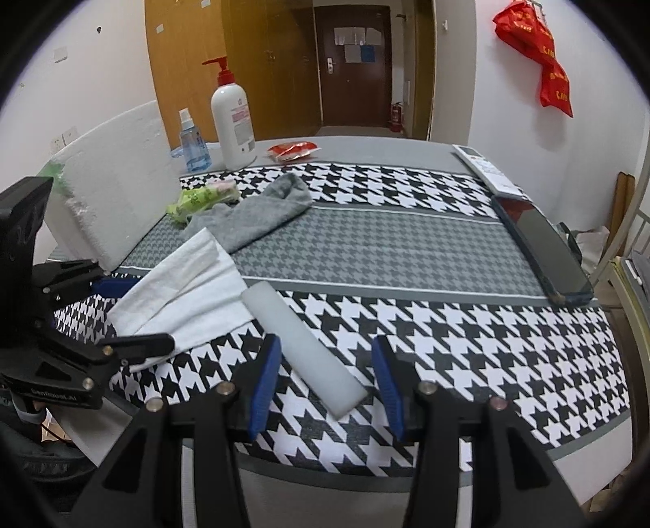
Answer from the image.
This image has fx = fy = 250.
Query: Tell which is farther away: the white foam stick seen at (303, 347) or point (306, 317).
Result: Point (306, 317).
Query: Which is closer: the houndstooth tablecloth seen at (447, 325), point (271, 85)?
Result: The houndstooth tablecloth seen at (447, 325).
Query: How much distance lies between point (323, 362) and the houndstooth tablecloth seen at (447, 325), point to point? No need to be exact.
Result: 9cm.
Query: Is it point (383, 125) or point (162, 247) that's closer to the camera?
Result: Point (162, 247).
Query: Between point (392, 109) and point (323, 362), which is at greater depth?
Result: Point (392, 109).
